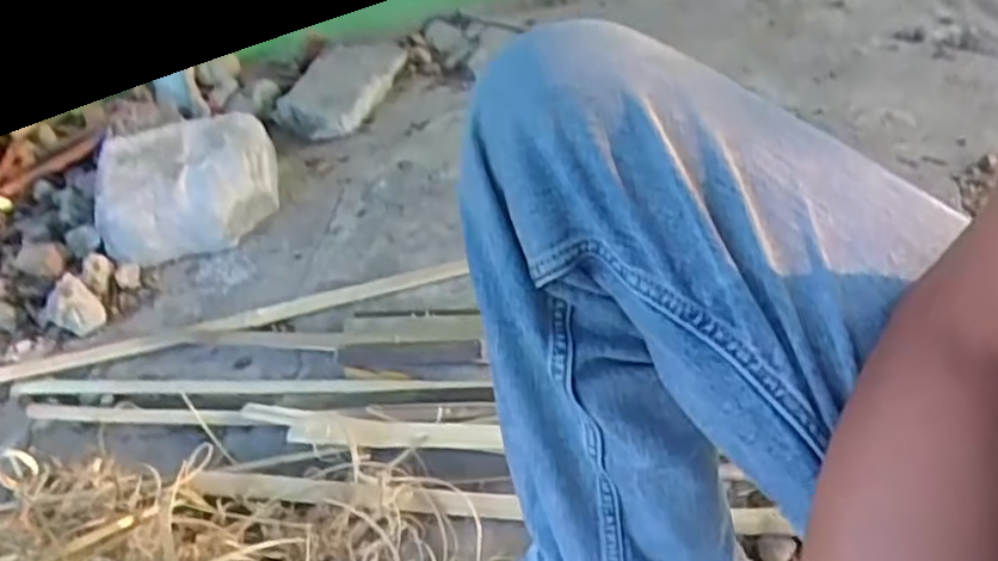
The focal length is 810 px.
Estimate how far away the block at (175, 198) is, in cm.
121.0
